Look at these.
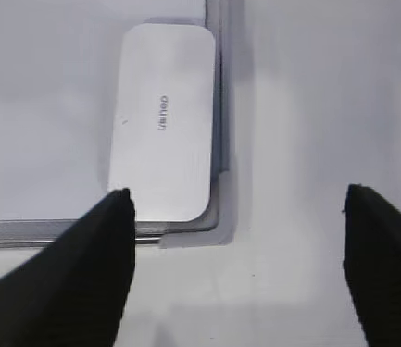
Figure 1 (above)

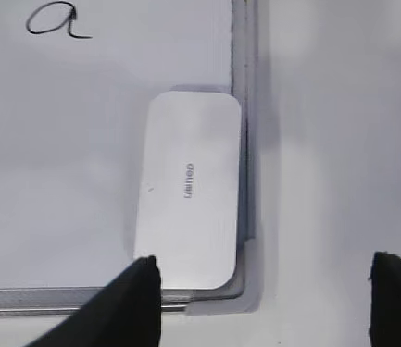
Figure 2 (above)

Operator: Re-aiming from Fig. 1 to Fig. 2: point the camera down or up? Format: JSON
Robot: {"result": "up"}
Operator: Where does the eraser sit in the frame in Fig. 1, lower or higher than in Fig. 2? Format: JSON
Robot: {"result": "higher"}
